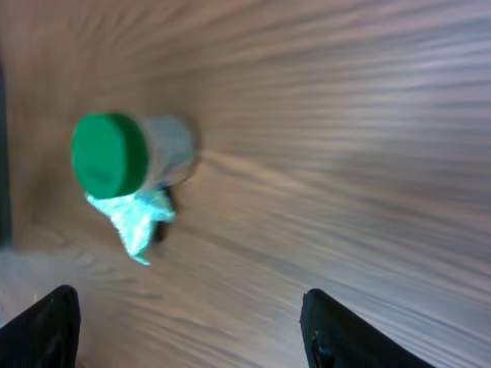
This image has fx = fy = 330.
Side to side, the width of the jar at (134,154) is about 5.4 cm.
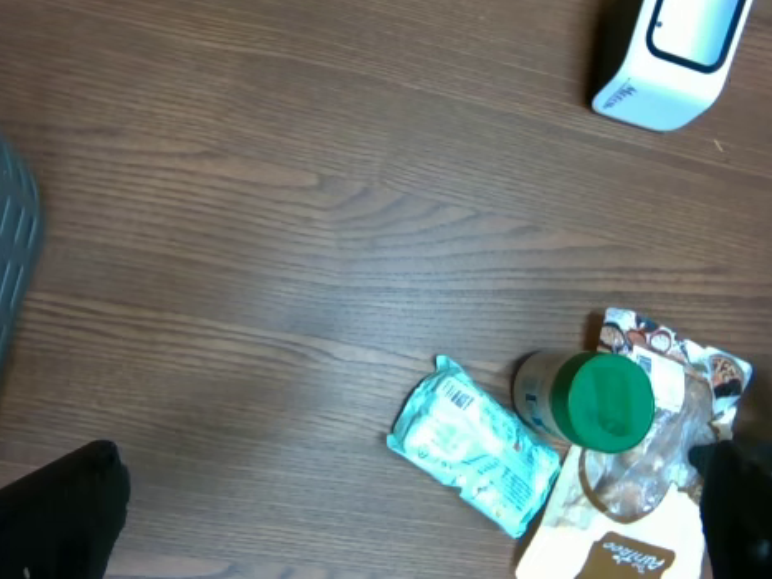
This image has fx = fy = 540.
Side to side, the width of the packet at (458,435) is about 6.8 cm.
